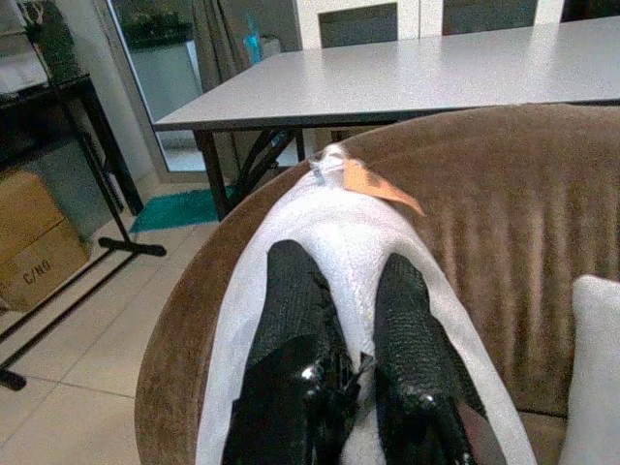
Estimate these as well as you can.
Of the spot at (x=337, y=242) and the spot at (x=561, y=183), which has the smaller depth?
the spot at (x=337, y=242)
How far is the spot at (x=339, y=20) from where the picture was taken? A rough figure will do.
43 inches
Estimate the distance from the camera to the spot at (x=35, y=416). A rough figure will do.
41 inches
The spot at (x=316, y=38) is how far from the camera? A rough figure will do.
45 inches
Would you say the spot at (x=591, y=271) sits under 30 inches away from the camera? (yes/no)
yes
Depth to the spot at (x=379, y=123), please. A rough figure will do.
24 inches
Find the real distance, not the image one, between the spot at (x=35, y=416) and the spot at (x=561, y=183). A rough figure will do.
51 inches
